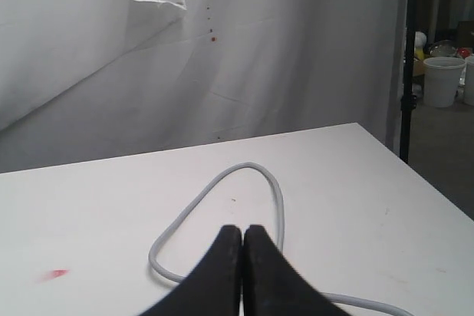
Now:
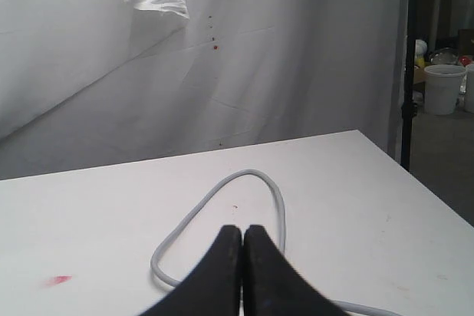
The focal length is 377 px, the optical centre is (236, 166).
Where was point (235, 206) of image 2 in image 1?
[234, 199]
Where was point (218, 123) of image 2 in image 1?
[216, 116]
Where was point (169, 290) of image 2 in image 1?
[167, 284]
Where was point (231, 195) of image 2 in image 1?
[229, 188]
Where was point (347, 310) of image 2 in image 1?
[345, 303]
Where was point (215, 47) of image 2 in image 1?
[213, 39]
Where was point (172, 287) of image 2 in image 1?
[171, 282]
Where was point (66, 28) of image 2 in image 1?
[62, 20]
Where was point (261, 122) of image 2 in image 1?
[259, 115]
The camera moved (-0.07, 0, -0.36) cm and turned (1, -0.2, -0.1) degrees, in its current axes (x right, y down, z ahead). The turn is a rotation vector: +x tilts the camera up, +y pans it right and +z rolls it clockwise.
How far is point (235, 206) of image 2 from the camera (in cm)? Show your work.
Same point in image 1: (234, 199)
Lens distortion: small
Without the rotation = (234, 199) rotated by (-1, 0.2, 0.1) degrees = (235, 206)
Parallax in x = 235 - 235 = 0 px, too small to triangulate
Depth by eye ≈ 51.8 cm
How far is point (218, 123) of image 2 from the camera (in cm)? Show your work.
Same point in image 1: (216, 116)
Lens distortion: small
Without the rotation = (216, 116) rotated by (-1, 0.2, 0.1) degrees = (217, 123)
Parallax in x = 217 - 218 = -1 px, too small to triangulate
Depth by eye ≈ 96.6 cm
